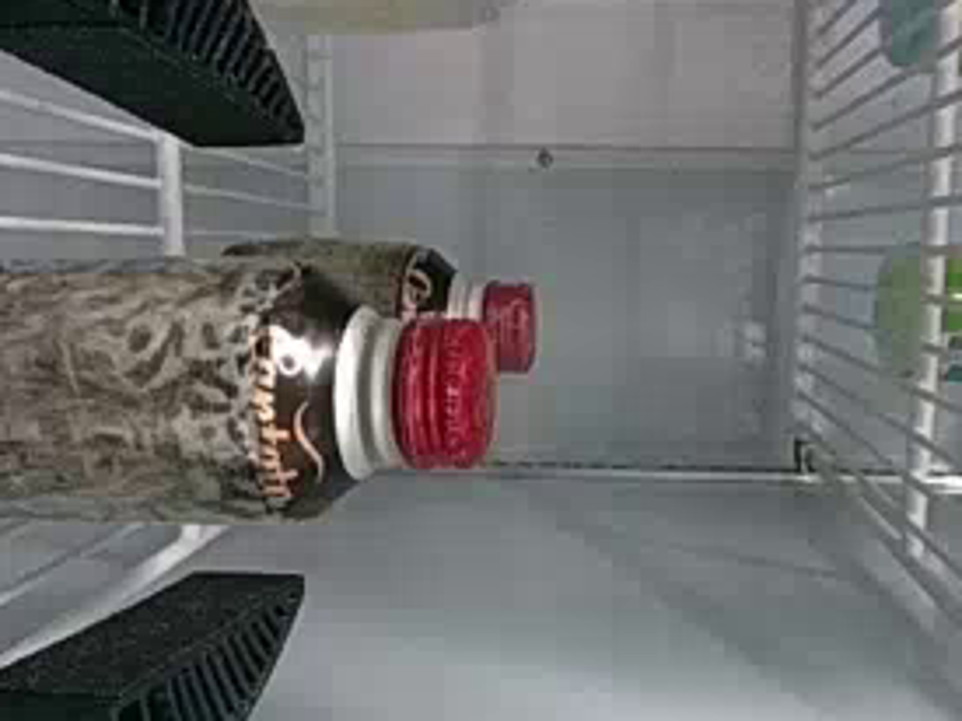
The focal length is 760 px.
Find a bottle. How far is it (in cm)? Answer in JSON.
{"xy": [180, 390], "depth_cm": 16.1}
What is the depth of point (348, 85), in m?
0.441
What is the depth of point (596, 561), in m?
0.320
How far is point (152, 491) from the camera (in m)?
0.170
